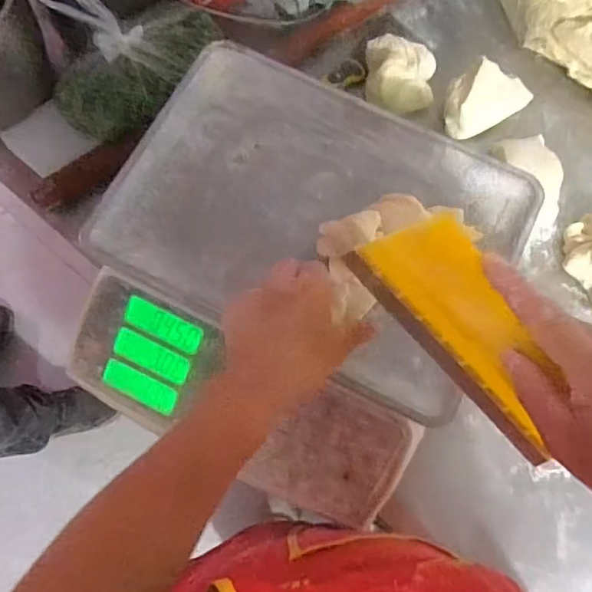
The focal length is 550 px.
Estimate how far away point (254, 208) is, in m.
0.455
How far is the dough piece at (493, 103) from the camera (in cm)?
61.0
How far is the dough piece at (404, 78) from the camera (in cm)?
61.7
